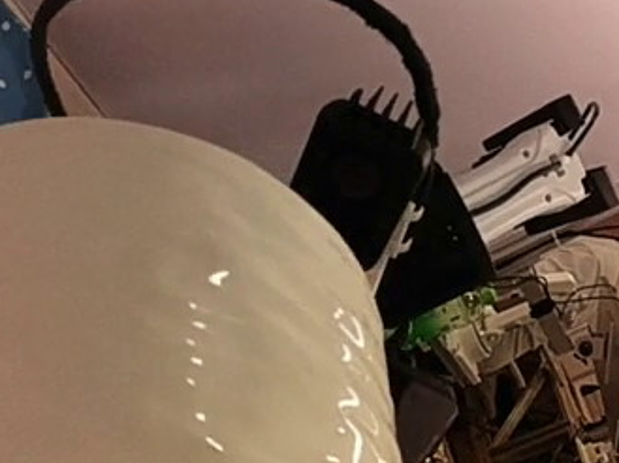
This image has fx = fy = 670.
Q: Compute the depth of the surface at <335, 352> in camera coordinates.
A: 0.09 m.
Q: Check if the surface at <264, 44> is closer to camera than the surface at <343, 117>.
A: No.
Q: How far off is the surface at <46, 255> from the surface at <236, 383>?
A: 0.03 m.
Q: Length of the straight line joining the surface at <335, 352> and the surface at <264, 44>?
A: 0.68 m.
